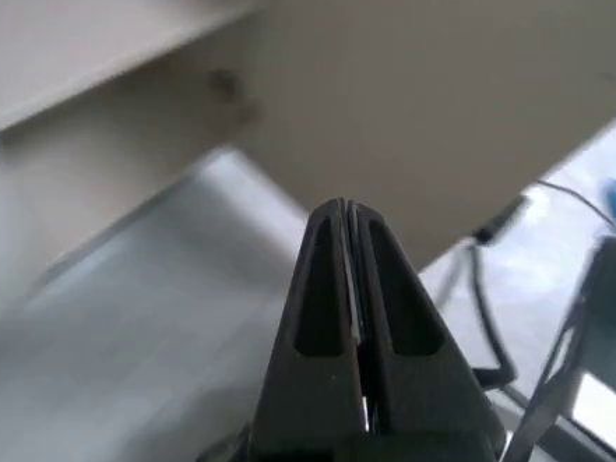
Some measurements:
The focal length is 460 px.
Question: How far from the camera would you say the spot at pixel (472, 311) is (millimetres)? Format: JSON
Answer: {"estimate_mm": 932}

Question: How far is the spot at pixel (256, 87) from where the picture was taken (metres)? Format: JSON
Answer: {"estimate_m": 0.684}

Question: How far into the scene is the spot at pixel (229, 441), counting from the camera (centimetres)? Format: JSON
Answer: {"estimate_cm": 66.8}

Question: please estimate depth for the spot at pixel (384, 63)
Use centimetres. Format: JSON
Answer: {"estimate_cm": 54.0}

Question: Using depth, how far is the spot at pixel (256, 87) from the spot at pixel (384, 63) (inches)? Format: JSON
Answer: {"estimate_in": 8.7}

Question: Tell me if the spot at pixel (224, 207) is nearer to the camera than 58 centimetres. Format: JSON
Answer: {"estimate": false}

